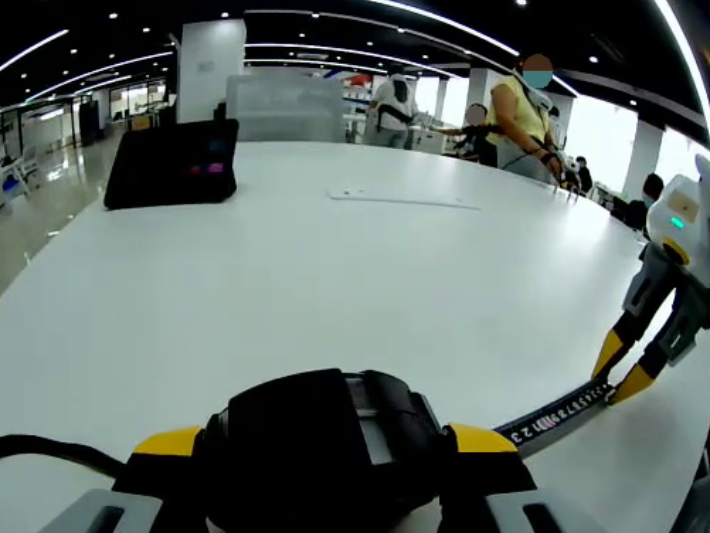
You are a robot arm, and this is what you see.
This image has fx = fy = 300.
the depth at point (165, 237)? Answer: approx. 321mm
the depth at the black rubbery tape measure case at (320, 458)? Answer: approx. 64mm
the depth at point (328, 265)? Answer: approx. 307mm
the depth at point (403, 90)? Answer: approx. 2401mm
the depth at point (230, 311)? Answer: approx. 228mm
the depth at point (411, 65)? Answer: approx. 5766mm
